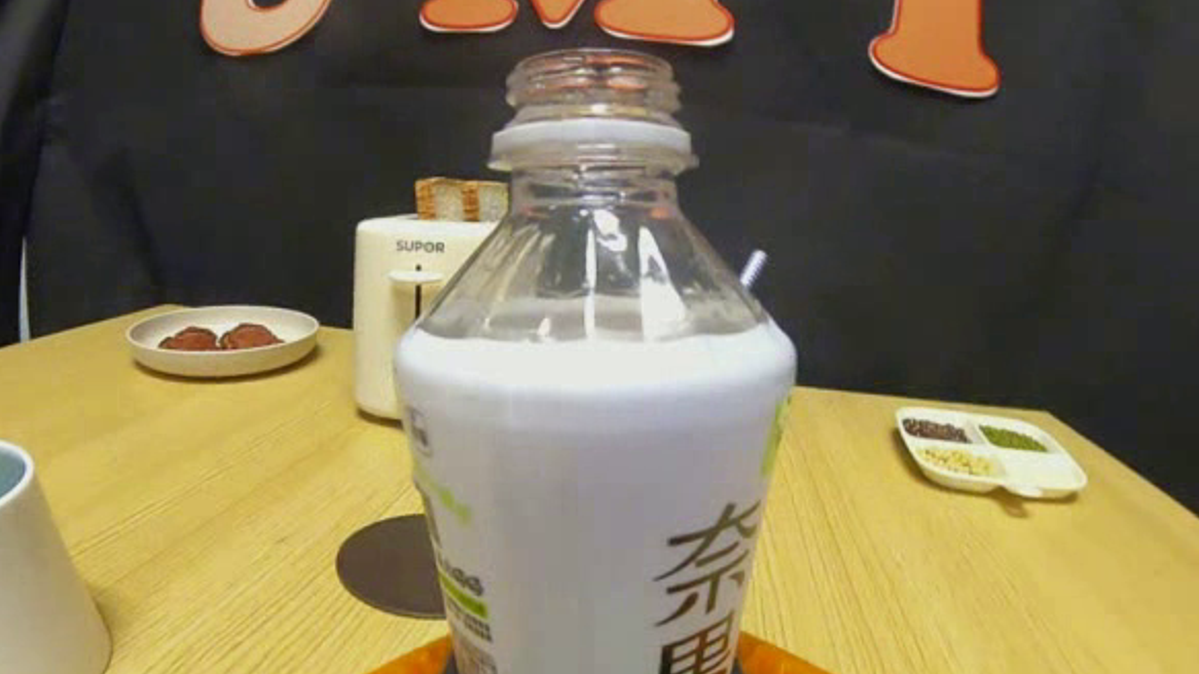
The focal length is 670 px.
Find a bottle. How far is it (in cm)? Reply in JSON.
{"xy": [595, 500], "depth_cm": 8.0}
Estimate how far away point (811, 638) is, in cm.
24.6
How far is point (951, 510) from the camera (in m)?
0.349
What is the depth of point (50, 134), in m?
0.735
